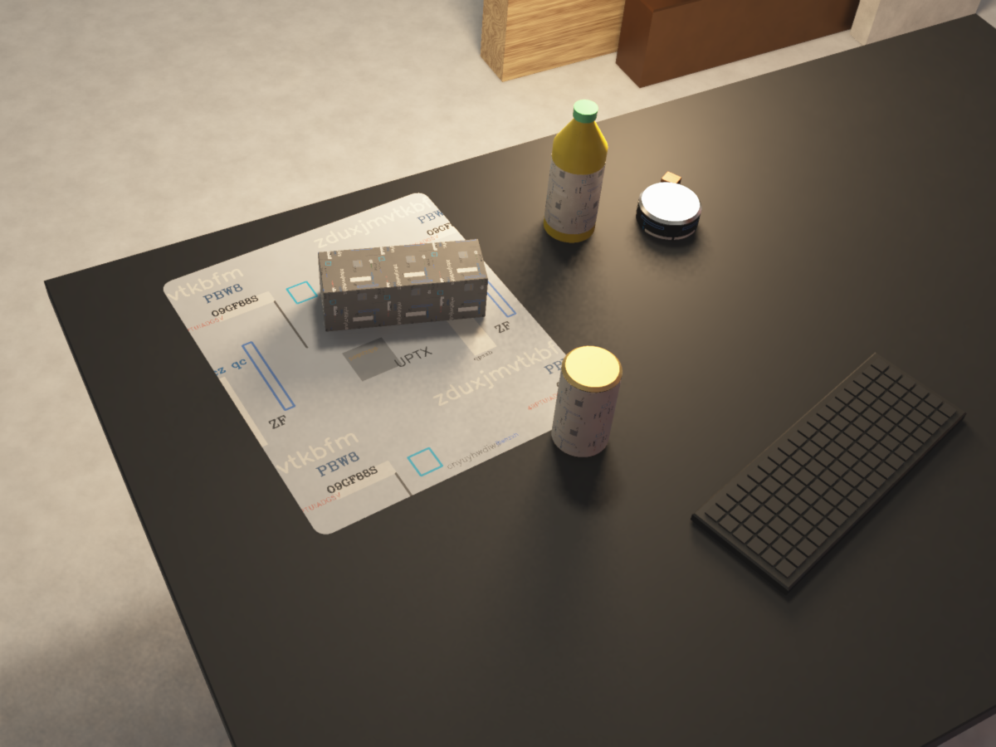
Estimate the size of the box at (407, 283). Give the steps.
Real size ≈ 20.0 cm
Edges: (320, 292), (487, 276)
Size in pixels = sqrt((487 - 320)^2 + (292 - 276)^2) = 168 px
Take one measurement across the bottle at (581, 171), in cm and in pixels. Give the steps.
Real size ≈ 6.7 cm
Edges: (550, 167), (603, 174)
Size in pixels = sqrt((603 - 550)^2 + (174 - 167)^2) = 53 px
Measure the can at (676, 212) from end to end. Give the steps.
Real size ≈ 8.2 cm
Edges: (638, 205), (699, 217)
Size in pixels = sqrt((699 - 638)^2 + (217 - 205)^2) = 62 px
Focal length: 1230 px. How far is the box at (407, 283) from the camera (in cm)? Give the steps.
Distance = focal length * real size / size in pixels = 1230 * 20.0 / 168 = 146.4 cm
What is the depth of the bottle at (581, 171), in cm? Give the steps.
Distance = focal length * real size / size in pixels = 1230 * 6.7 / 53 = 155.5 cm
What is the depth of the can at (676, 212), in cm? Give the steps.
Distance = focal length * real size / size in pixels = 1230 * 8.2 / 62 = 162.7 cm
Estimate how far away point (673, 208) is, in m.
1.636
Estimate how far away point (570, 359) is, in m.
1.328
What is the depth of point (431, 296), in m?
1.485
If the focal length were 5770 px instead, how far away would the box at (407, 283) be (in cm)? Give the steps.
Distance = focal length * real size / size in pixels = 5770 * 20.0 / 168 = 686.9 cm
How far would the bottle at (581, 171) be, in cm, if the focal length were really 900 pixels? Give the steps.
Distance = focal length * real size / size in pixels = 900 * 6.7 / 53 = 113.8 cm
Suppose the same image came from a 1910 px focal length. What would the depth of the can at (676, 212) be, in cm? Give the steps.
Distance = focal length * real size / size in pixels = 1910 * 8.2 / 62 = 252.6 cm
